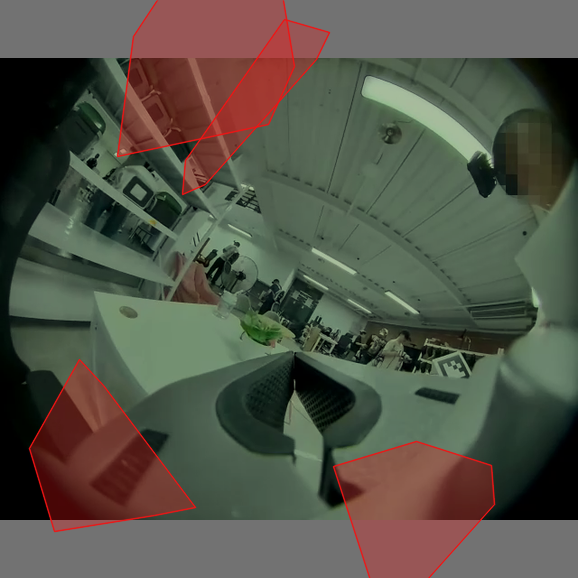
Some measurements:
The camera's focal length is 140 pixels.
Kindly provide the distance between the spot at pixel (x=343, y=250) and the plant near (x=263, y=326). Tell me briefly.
Around 326cm, point to point.
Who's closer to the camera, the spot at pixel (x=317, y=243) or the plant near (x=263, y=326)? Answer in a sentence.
That would be the plant near (x=263, y=326).
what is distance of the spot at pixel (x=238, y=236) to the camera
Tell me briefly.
Close to 493cm.
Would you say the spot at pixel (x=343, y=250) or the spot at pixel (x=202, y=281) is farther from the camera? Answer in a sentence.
The farther one is the spot at pixel (x=343, y=250).
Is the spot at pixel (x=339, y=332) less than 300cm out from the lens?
No.
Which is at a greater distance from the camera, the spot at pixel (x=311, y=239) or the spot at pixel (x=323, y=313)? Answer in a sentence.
The spot at pixel (x=323, y=313) is more distant.
